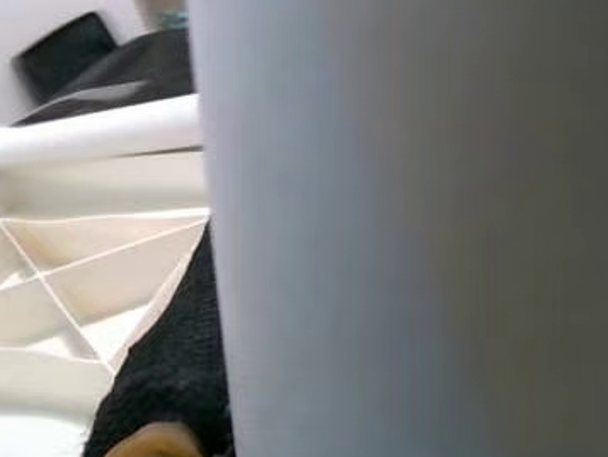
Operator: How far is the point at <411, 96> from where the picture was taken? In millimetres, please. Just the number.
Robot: 48
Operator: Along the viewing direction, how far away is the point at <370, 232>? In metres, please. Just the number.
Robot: 0.053
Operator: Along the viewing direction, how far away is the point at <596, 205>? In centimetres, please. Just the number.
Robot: 4.9
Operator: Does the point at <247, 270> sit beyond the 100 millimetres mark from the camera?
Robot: no
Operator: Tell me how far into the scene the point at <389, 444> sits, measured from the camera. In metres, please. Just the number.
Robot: 0.063
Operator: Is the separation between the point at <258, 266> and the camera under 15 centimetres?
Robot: yes
